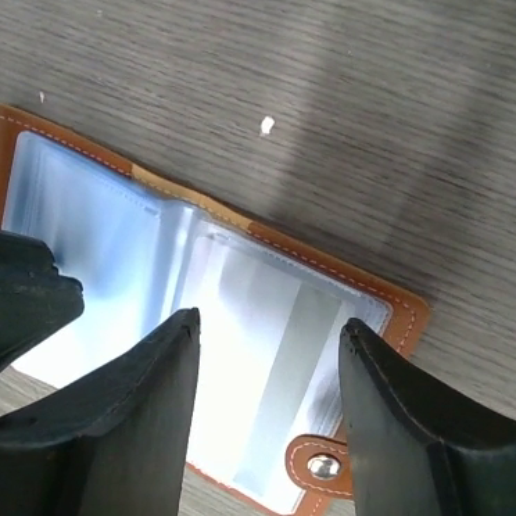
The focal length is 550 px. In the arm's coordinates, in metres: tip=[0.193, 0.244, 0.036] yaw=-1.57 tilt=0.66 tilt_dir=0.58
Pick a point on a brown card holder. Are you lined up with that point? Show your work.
Brown card holder: at (307, 463)
Going straight down, the gripper lands at: (289, 305)
Gap right in the image ≈ 0.012 m
Gap up in the image ≈ -0.045 m
Image right, in the arm's axes = (cos(yaw), sin(yaw)) = (cos(-1.57), sin(-1.57)) = (0.001, -1.000)
Image up, in the arm's axes = (-sin(yaw), cos(yaw)) = (1.000, 0.001)
Move = gap right × image right + gap up × image up = 0.012 × (0.001, -1.000) + (-0.045) × (1.000, 0.001) = (-0.045, -0.012) m
Goal = tip + move = (0.193, 0.244) + (-0.045, -0.012) = (0.148, 0.232) m
Distance to move = √((-0.045)² + (-0.012)²) = 0.047 m
Lined up (within 0.02 m)? 0.047 ≥ 0.02, so no
